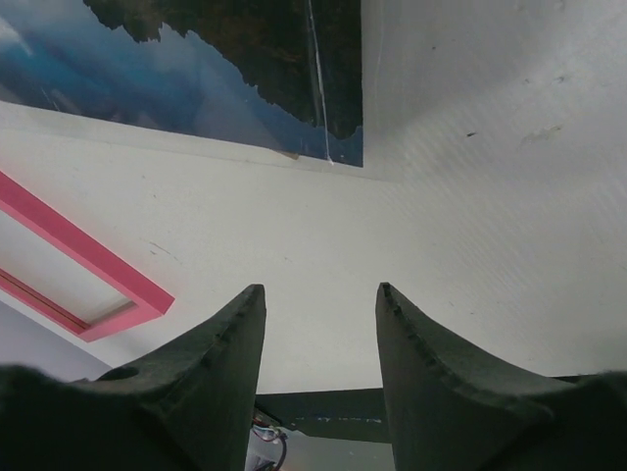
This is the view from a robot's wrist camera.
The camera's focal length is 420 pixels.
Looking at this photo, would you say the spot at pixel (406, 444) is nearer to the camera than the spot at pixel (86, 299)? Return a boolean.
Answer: True
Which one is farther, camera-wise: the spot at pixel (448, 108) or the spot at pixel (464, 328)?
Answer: The spot at pixel (464, 328) is the more distant one.
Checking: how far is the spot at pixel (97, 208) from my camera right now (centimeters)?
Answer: That's 33.9 cm.
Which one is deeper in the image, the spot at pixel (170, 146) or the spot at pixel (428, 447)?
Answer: It's the spot at pixel (170, 146).
